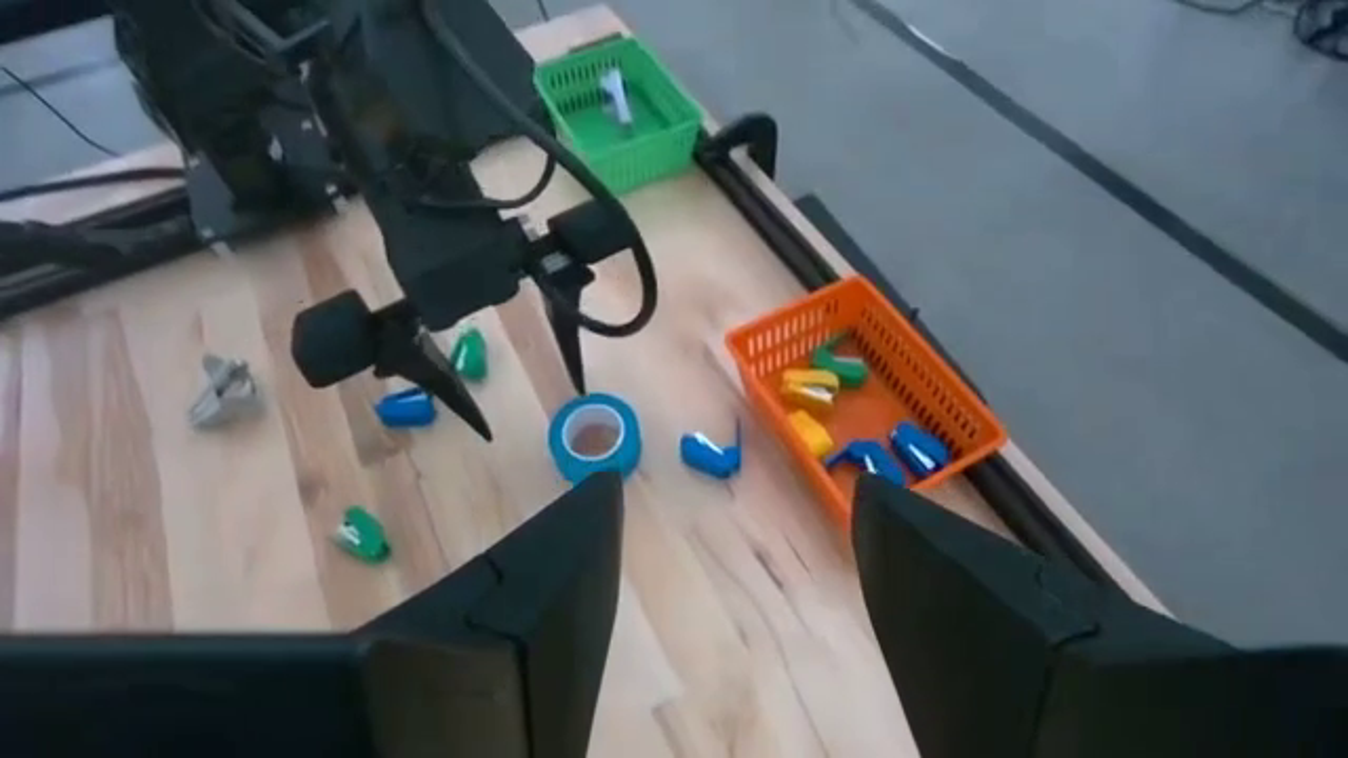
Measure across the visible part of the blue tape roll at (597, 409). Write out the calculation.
Physical span: about 6.1 cm
Edges: (548, 440), (638, 433)
Span in pixels = sqrt((638 - 548)^2 + (440 - 433)^2) = 90 px
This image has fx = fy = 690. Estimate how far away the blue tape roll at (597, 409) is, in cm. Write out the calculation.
Distance from the camera = focal length * physical span / span in pixels = 690 * 6.1 / 90 = 46.8 cm
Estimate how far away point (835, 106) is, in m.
2.058
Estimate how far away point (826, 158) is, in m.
1.926
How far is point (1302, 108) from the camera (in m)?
1.945
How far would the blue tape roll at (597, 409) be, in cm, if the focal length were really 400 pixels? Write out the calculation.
Distance from the camera = focal length * physical span / span in pixels = 400 * 6.1 / 90 = 27.1 cm
